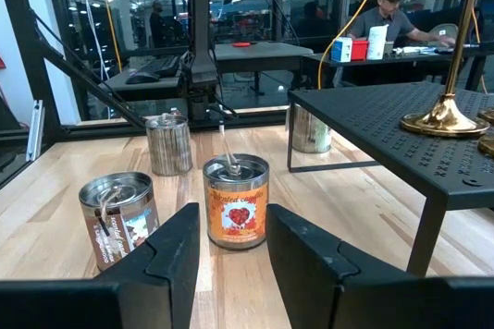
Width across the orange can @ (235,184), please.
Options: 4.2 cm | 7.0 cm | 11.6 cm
7.0 cm
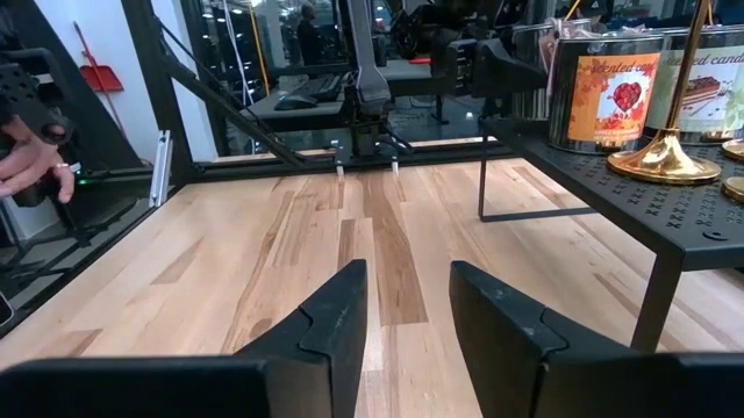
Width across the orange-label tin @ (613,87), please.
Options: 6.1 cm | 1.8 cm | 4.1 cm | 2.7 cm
6.1 cm
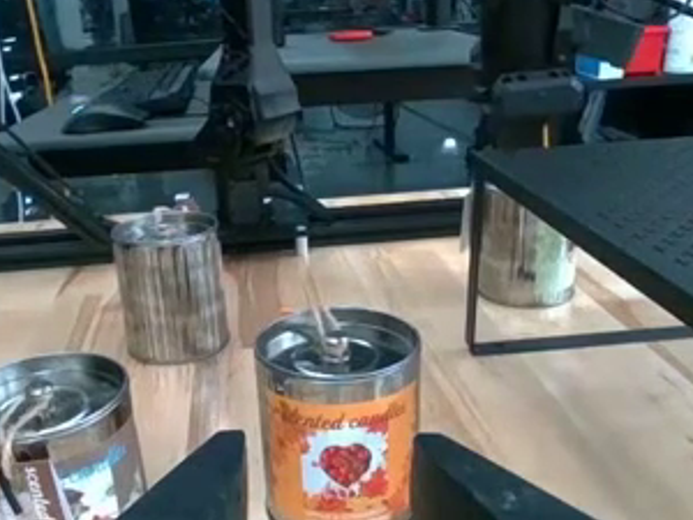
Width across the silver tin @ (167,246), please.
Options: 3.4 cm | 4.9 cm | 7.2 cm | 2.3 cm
7.2 cm
